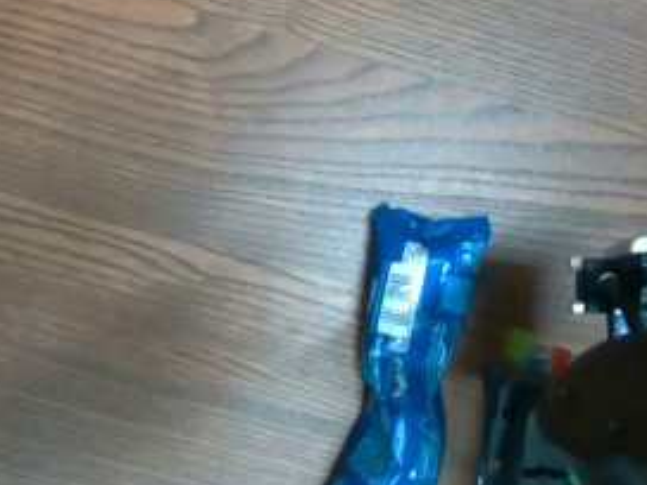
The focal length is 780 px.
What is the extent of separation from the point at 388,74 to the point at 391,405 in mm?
175

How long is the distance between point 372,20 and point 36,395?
0.268 metres

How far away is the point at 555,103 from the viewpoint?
1.419 ft

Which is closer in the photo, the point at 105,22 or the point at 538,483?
the point at 538,483

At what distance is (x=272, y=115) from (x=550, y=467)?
0.718ft

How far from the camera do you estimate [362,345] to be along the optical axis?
0.419 meters

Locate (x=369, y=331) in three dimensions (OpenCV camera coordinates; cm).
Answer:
(2.3, 4.5, 39.6)

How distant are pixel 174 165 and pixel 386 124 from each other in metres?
0.116

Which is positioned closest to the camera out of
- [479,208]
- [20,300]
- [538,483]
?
[538,483]

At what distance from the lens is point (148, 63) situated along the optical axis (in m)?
0.404

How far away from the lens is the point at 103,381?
0.403m

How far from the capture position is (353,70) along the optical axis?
0.418 meters

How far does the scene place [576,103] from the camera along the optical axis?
43.4 centimetres

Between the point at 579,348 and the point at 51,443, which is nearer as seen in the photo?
the point at 51,443

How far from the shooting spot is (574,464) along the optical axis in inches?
8.73

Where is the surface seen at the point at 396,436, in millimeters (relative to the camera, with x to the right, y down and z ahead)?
(35, 93, 382)

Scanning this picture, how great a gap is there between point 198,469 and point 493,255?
0.195 meters

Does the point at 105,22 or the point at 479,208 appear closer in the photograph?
the point at 105,22

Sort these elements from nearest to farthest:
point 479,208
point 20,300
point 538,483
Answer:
1. point 538,483
2. point 20,300
3. point 479,208

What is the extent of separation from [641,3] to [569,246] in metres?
0.145

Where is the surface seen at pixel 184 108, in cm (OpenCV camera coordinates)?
(-7.4, -7.2, 40.7)

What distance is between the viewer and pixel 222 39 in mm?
409

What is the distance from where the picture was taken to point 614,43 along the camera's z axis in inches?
17.19
